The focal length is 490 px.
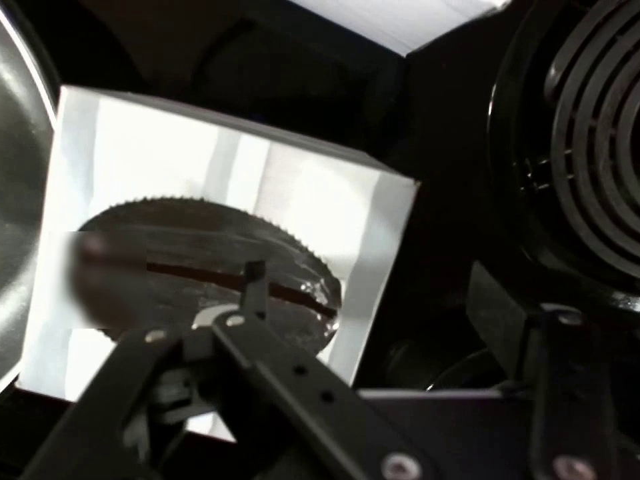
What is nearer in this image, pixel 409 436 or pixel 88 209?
pixel 409 436

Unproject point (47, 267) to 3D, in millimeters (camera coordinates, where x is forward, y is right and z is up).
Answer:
(163, -94, -9)

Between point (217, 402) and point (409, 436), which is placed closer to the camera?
point (409, 436)

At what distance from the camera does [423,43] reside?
0.232 meters

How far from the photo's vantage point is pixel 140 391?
93 mm

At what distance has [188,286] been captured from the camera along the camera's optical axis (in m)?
0.166

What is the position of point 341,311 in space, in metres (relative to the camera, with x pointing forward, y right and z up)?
(0.173, 0.007, -0.025)

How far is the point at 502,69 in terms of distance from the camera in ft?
0.910

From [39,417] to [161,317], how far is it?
215 millimetres

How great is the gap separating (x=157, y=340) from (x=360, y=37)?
0.217 metres

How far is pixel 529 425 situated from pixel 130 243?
128 mm

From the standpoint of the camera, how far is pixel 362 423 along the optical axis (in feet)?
0.264

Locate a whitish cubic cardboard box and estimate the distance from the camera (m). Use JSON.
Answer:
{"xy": [398, 21], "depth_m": 0.216}

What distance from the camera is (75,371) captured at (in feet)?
0.566

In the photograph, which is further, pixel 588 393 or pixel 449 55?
pixel 449 55

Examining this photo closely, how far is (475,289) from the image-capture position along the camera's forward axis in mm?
166

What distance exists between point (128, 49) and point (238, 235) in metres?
0.164

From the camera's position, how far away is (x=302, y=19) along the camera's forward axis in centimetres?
26.5
